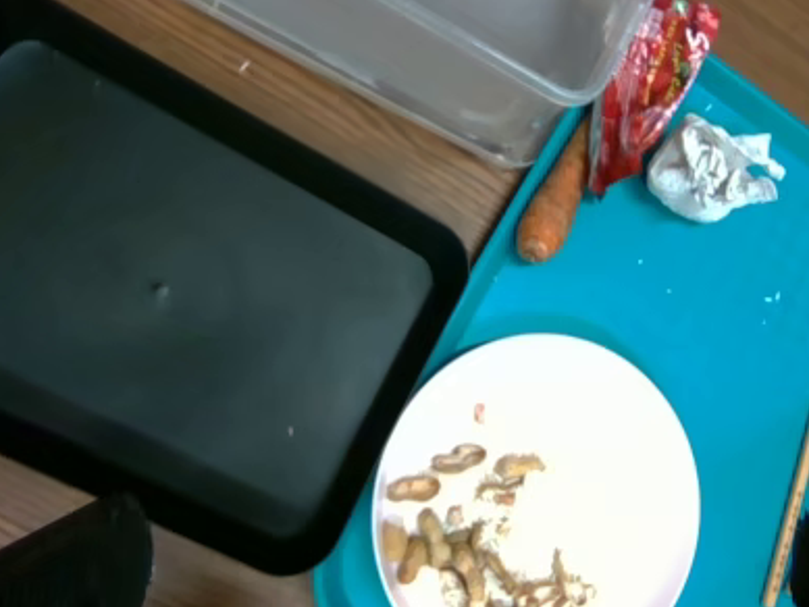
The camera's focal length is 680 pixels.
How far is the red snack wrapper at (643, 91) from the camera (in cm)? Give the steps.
Real span ≈ 12.9 cm
Endpoints: (590, 186), (694, 4)
Span in the image = √((694 − 590)² + (186 − 4)²) = 210 px
Depth = focal length × real span / span in the image = 680 × 12.9 / 210 = 41.8 cm
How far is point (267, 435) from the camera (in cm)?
34.5
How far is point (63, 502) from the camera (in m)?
0.318
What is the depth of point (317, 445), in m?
0.351
